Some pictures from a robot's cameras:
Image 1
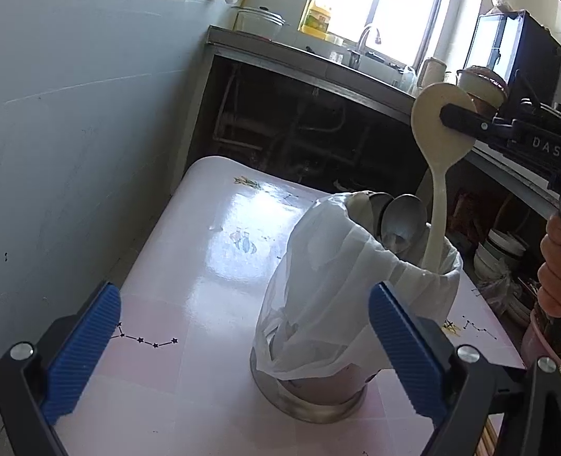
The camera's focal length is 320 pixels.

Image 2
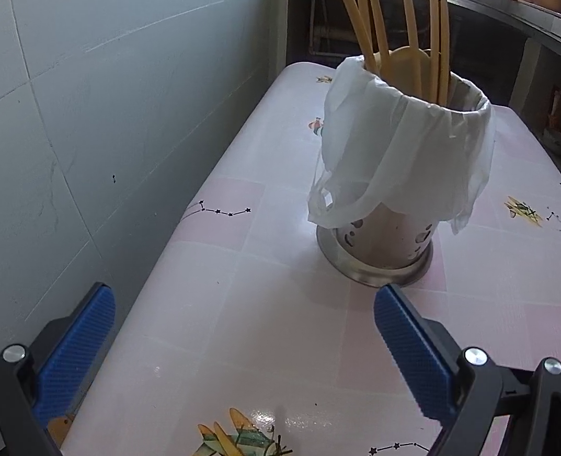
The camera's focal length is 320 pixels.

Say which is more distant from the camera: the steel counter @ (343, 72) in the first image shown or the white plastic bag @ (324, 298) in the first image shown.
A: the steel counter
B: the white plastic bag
A
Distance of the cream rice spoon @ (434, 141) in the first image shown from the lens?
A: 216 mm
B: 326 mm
A
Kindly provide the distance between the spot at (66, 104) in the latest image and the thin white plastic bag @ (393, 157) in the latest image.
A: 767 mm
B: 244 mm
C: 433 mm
C
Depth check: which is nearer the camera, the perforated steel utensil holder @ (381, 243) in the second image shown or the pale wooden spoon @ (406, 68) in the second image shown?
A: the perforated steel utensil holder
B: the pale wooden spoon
B
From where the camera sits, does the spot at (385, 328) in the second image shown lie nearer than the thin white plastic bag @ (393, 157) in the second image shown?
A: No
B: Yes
B
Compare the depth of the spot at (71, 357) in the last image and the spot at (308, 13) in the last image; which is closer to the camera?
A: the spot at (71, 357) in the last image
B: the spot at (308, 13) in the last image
A
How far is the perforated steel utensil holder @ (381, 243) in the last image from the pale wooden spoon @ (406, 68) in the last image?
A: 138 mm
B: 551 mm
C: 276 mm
A
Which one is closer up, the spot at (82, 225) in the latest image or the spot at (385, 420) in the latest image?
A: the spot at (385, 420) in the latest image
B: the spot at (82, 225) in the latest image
A
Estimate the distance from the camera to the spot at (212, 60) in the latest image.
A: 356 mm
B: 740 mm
B
